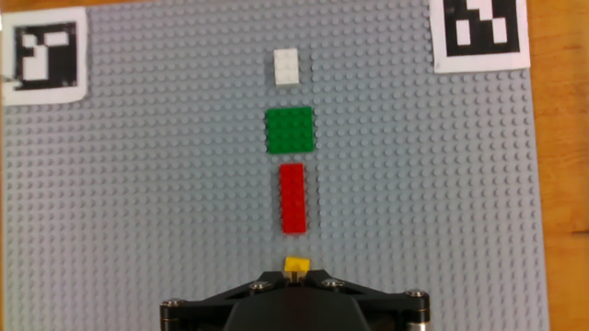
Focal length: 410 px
How wide is the square green block near 289,120, for grasping purposes in mm? A rough figure will do. Digits only. 32
